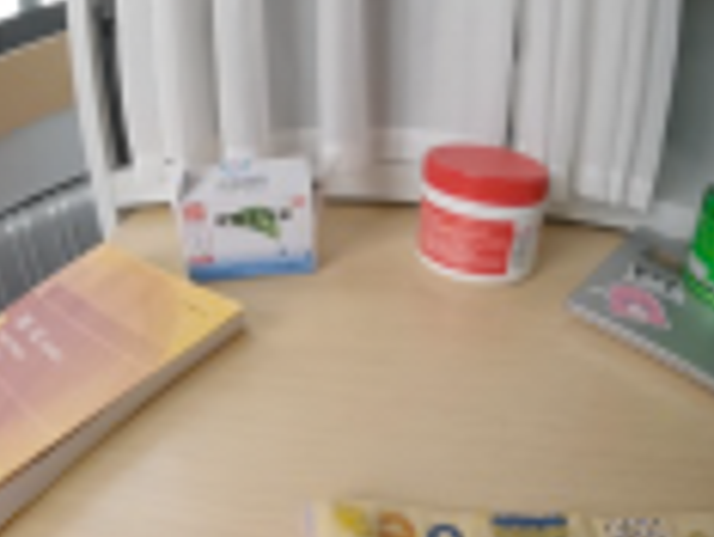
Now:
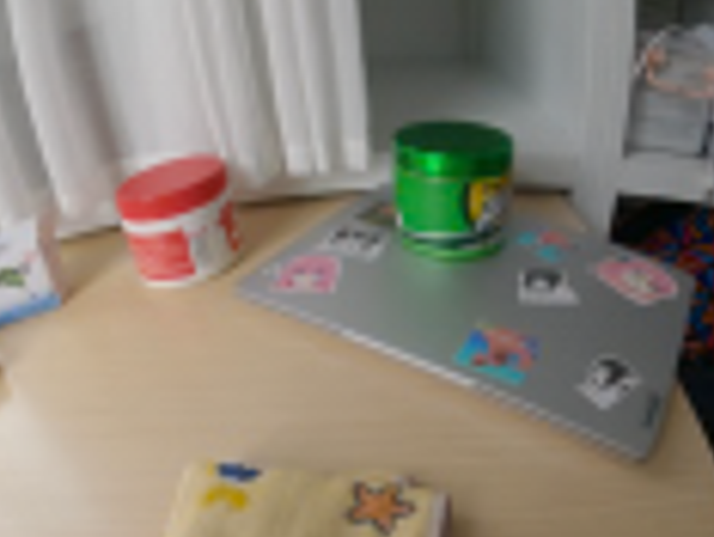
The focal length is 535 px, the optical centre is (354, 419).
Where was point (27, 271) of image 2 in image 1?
[285, 219]
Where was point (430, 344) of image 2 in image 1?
out of view
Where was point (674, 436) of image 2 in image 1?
out of view
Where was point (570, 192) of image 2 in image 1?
out of view
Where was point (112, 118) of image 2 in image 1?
[392, 80]
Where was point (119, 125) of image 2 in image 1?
[397, 89]
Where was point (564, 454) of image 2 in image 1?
out of view
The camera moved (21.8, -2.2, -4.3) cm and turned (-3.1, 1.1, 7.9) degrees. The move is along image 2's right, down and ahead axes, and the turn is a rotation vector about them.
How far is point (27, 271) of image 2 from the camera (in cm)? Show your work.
In image 1: (285, 219)
Lens distortion: too large to triangulate
Depth ≈ 40.3 cm
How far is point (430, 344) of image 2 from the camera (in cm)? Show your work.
In image 1: out of view, so can't triangulate
Depth ≈ 32.8 cm
